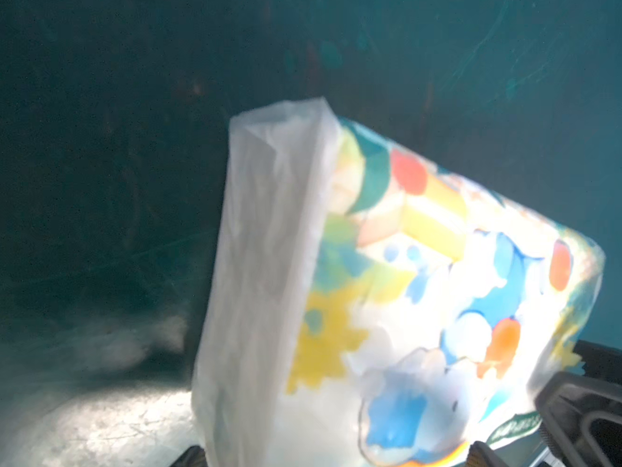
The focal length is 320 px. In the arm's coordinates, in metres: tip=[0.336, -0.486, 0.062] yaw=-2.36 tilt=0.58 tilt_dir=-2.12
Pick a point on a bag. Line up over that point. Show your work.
Bag: pixel (401, 299)
Spot straight below the gripper: (340, 436)
Offset right in the image ≈ 0.005 m
Offset up in the image ≈ 0.049 m
Image right, in the arm's axes = (cos(yaw), sin(yaw)) = (cos(-2.36), sin(-2.36)) = (-0.710, -0.704)
Image up, in the arm's axes = (-sin(yaw), cos(yaw)) = (0.704, -0.710)
Move = offset right × image right + offset up × image up = 0.005 × (-0.710, -0.704) + 0.049 × (0.704, -0.710) = (0.031, -0.038) m
Target = tip + move = (0.336, -0.486) + (0.031, -0.038) = (0.367, -0.524) m
Length of the move = √(0.031² + (-0.038)²) = 0.049 m
Lined up before moving (within 0.02 m)? 0.049 ≥ 0.02, so no
